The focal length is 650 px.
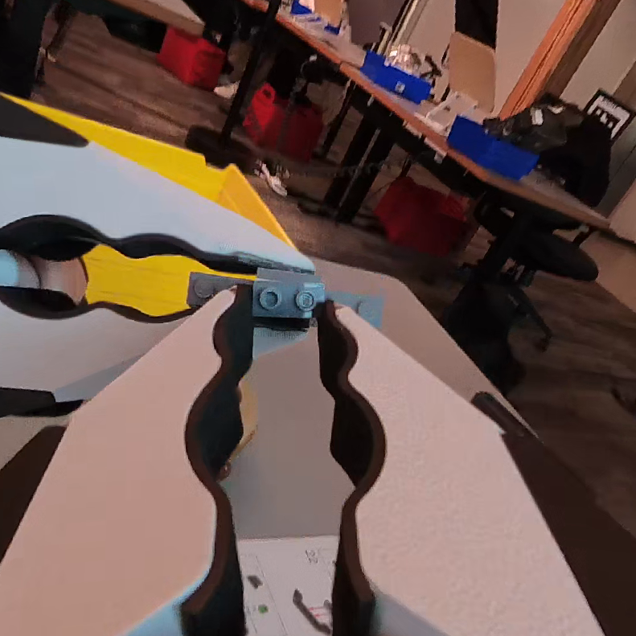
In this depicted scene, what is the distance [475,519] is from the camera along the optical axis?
0.079m

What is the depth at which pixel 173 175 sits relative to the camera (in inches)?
25.20

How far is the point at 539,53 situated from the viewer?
354.6 centimetres

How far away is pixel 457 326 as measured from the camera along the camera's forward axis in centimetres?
264.1

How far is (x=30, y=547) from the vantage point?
74mm

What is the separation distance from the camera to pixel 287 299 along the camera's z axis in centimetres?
15.1

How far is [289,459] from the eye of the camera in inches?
18.75

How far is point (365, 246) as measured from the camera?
3.387 meters
